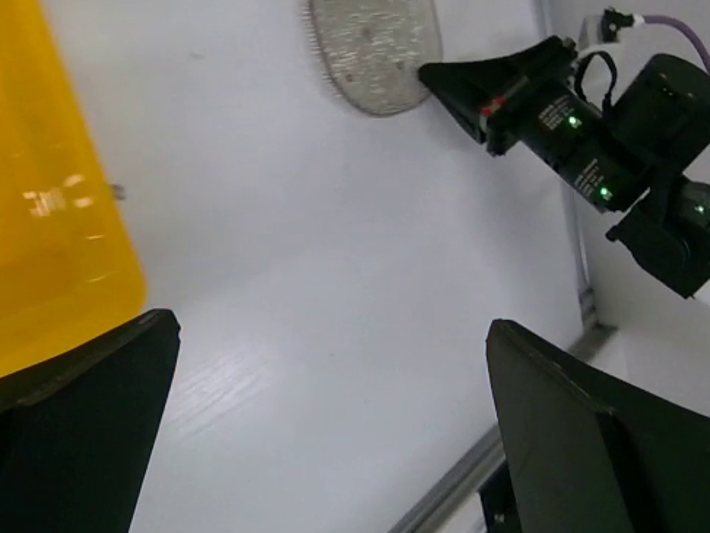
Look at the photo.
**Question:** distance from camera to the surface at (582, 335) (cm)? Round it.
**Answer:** Approximately 82 cm.

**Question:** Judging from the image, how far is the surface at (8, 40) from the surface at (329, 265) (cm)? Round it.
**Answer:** Approximately 27 cm.

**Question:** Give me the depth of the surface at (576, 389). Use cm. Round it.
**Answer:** Approximately 9 cm.

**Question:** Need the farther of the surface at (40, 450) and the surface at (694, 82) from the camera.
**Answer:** The surface at (694, 82).

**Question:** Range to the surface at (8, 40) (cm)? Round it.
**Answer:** Approximately 29 cm.

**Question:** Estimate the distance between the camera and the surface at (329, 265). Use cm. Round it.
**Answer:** Approximately 48 cm.

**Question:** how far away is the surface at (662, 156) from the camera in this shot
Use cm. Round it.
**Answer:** Approximately 42 cm.

